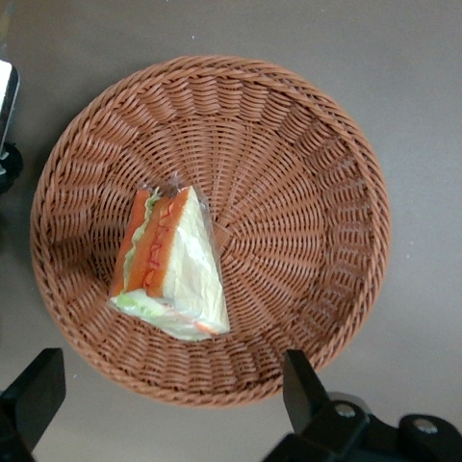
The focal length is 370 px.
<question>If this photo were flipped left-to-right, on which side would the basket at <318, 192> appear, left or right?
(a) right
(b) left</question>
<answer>b</answer>
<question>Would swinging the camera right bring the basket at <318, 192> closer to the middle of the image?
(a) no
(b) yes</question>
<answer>b</answer>
